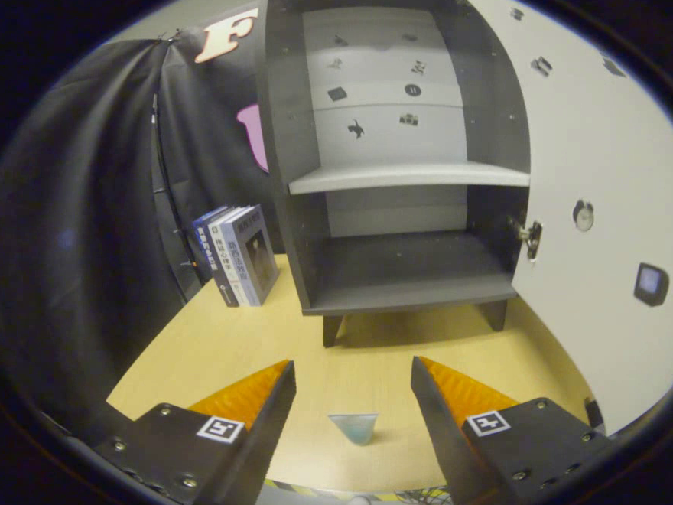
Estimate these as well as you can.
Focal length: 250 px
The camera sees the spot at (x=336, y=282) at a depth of 43.9 cm.
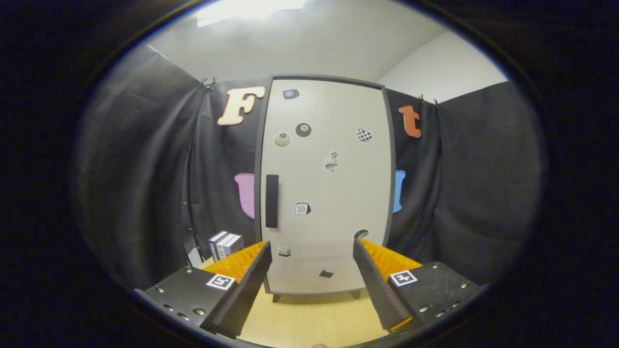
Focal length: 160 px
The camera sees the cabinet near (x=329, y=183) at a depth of 38.7 cm.
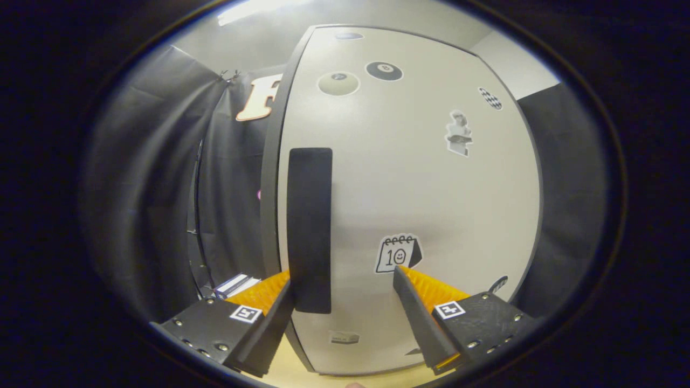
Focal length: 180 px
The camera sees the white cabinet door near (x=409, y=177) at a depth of 14.3 cm.
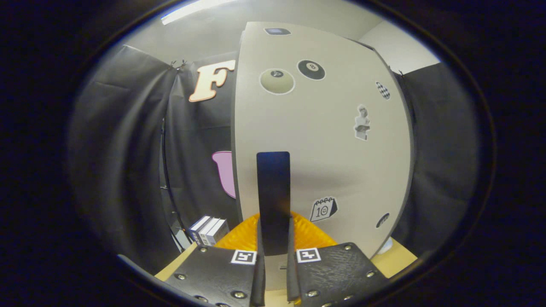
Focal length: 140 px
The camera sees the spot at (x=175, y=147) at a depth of 63.5 cm.
